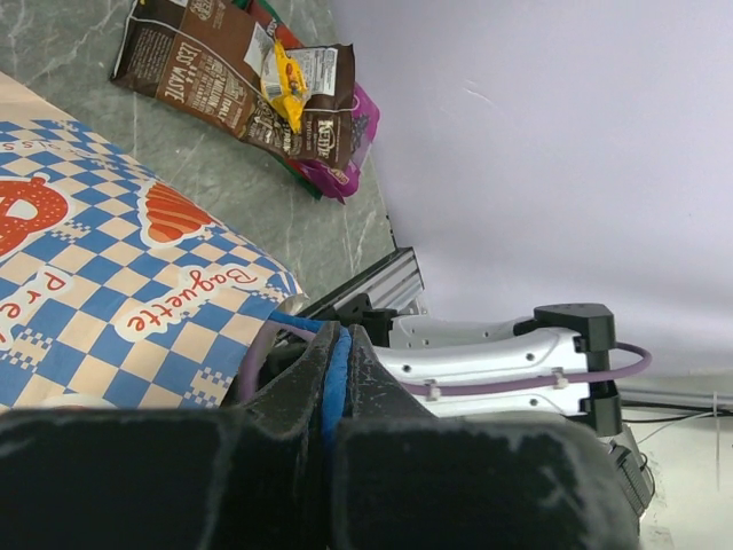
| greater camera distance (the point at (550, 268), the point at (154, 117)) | the point at (550, 268) |
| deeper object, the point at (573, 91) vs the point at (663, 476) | the point at (663, 476) |
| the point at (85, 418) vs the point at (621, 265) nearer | the point at (85, 418) |
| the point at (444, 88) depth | 759 millimetres |
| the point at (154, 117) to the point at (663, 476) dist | 1013 millimetres |
